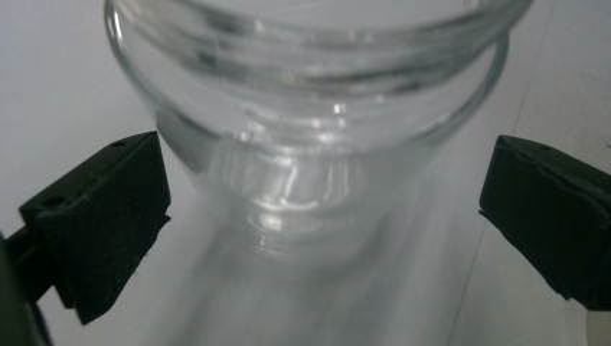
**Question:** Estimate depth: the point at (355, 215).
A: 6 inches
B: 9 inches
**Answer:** A

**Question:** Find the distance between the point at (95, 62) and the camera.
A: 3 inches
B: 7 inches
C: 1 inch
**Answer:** B

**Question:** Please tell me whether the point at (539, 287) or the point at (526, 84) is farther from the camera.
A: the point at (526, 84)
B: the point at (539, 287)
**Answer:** A

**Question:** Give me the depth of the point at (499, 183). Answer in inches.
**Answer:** 3 inches.

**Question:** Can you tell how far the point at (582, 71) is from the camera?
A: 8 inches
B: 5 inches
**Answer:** A

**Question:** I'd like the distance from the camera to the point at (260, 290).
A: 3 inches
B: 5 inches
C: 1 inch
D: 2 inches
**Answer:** B

